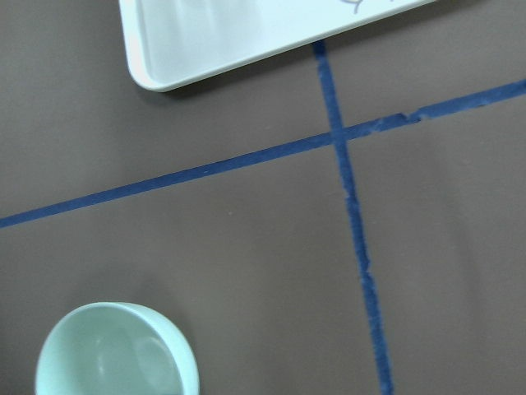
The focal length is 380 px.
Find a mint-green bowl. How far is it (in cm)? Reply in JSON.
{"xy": [110, 347], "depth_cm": 32.8}
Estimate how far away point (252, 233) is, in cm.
31.0
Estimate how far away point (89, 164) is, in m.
0.364
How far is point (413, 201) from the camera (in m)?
0.274
